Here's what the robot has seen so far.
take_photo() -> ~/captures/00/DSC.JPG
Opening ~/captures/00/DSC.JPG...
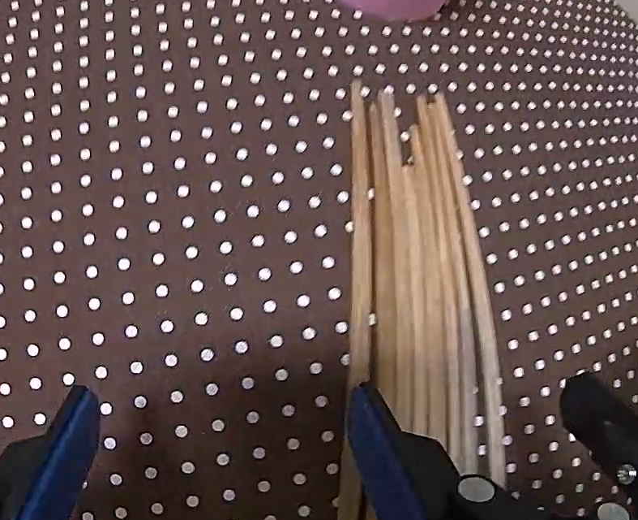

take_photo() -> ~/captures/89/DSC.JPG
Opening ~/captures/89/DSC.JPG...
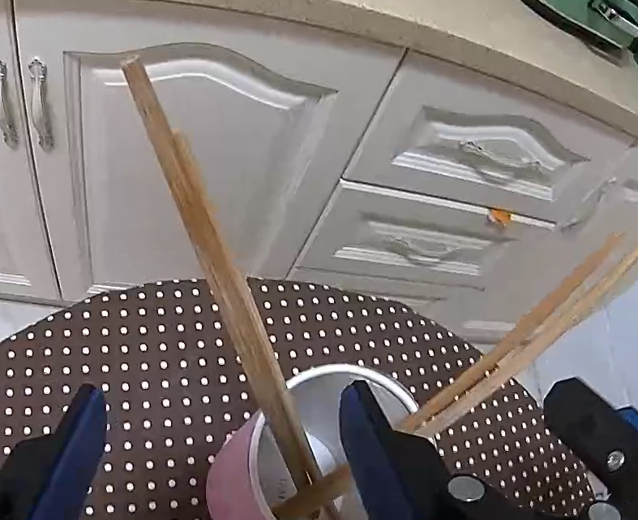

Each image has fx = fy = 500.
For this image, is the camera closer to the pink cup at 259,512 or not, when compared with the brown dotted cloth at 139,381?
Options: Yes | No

Yes

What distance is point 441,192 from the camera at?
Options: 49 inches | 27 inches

27 inches

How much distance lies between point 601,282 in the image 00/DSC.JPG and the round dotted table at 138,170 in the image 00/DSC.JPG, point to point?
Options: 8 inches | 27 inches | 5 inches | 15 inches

8 inches

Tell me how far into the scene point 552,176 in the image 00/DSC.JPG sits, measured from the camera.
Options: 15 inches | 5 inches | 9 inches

9 inches

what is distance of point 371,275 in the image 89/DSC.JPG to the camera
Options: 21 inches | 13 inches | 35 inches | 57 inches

35 inches

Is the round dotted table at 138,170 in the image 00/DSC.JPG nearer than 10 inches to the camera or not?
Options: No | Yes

Yes

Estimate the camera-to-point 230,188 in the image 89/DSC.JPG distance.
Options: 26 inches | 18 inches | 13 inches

26 inches

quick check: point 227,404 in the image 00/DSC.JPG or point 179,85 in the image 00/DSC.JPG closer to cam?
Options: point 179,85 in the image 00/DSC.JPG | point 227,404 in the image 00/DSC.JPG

point 227,404 in the image 00/DSC.JPG

